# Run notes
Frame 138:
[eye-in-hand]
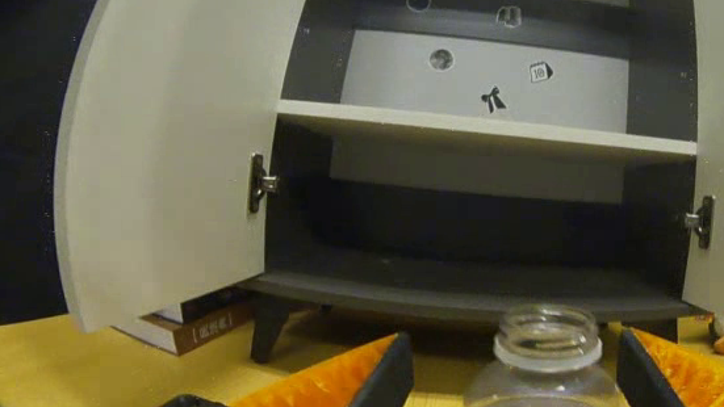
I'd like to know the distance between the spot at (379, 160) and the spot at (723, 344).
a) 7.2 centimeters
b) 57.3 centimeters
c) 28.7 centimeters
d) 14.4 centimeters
b
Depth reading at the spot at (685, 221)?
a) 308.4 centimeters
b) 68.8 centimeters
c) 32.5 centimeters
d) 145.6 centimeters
c
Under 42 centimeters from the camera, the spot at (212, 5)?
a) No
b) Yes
b
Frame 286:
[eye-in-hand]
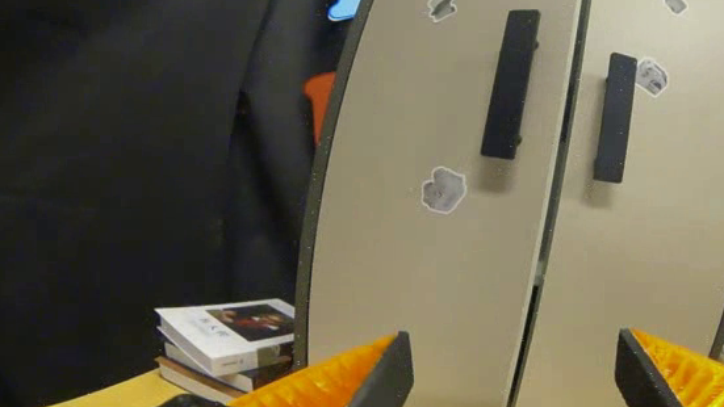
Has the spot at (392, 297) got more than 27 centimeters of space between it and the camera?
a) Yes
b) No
a
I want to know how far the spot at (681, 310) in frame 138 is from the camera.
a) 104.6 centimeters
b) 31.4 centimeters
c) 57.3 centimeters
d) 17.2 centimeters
b
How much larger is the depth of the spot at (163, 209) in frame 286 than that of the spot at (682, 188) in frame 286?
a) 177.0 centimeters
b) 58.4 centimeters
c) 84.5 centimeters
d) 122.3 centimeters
b
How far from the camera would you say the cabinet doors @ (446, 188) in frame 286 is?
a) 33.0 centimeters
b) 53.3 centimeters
a
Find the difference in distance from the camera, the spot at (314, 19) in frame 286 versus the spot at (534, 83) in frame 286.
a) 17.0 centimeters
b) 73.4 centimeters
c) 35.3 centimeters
b
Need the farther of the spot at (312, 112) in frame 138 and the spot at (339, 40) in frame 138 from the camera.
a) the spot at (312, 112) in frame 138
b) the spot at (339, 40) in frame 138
b
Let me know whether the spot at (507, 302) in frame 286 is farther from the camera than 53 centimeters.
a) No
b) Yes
a
